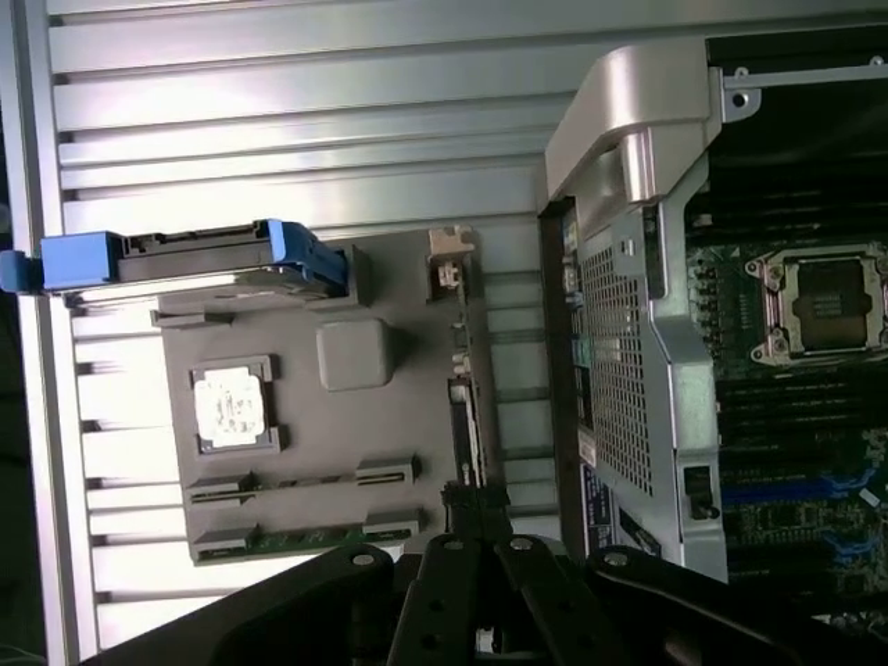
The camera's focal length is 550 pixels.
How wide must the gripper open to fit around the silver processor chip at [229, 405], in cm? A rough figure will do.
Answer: Approximately 4 cm
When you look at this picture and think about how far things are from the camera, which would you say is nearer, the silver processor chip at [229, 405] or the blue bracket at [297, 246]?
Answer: The blue bracket
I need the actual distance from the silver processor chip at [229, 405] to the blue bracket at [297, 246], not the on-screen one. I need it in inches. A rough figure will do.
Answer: Approximately 7 in
